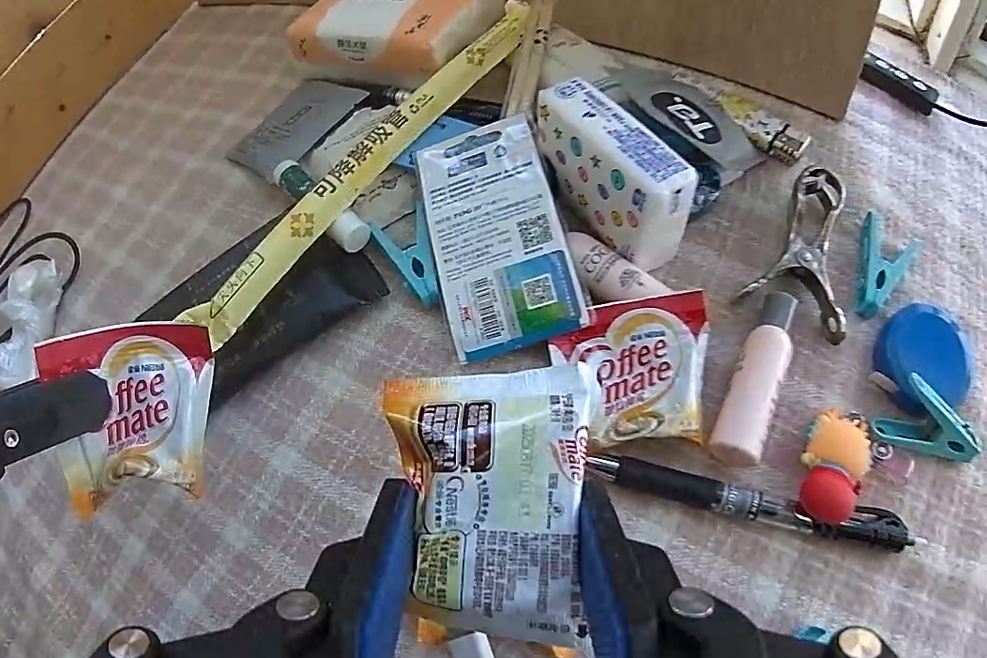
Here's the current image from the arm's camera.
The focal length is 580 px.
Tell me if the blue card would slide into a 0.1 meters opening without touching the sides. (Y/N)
Y
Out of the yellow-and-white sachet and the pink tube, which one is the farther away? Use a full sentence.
Looking at the yellow-and-white sachet and the pink tube, the one further back is the pink tube.
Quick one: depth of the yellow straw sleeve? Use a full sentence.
The distance between the lens and the yellow straw sleeve is 0.25 meters.
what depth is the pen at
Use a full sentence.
Looking through the camera, the pen is about 0.18 meters away.
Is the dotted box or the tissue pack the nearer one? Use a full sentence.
Between the dotted box and the tissue pack, the lens is nearest to the dotted box.
